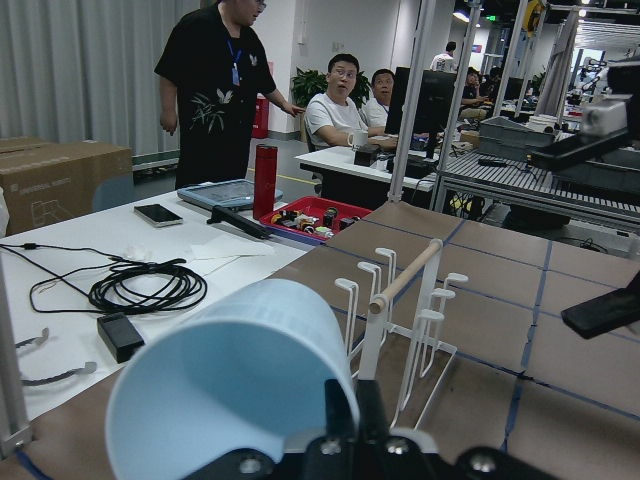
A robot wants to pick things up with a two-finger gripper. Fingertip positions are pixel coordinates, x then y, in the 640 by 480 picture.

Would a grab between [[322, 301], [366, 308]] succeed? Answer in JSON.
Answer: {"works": true}

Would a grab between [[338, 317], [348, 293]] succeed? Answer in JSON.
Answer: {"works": true}

